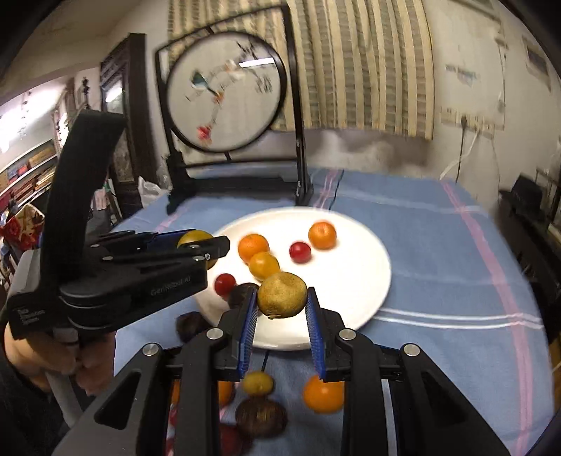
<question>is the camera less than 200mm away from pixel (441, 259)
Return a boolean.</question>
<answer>False</answer>
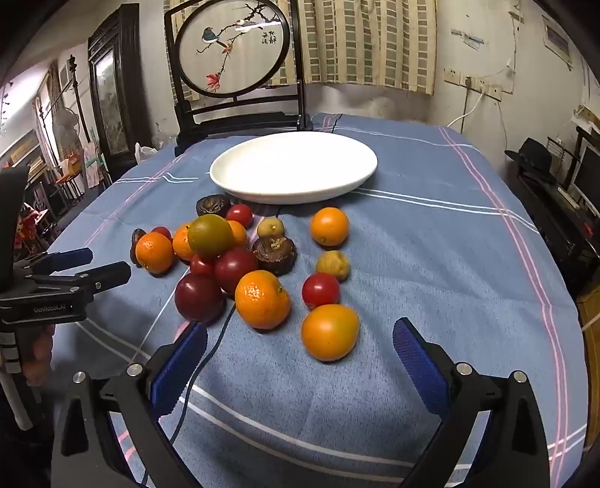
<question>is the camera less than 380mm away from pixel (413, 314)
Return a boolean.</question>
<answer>True</answer>
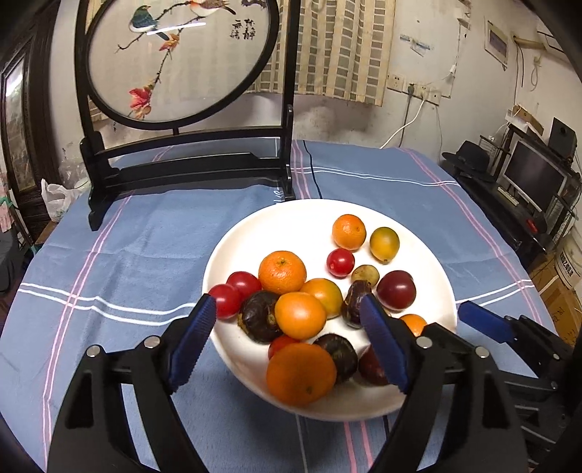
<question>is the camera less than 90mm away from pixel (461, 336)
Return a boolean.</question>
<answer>False</answer>
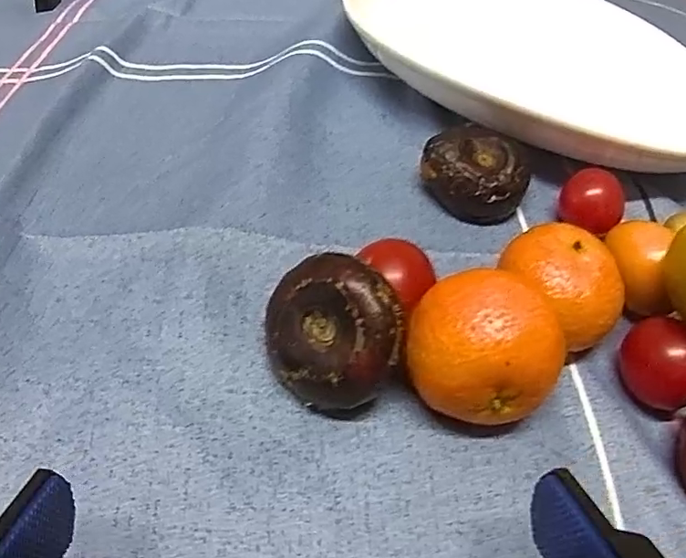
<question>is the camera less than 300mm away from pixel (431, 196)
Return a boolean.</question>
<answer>True</answer>
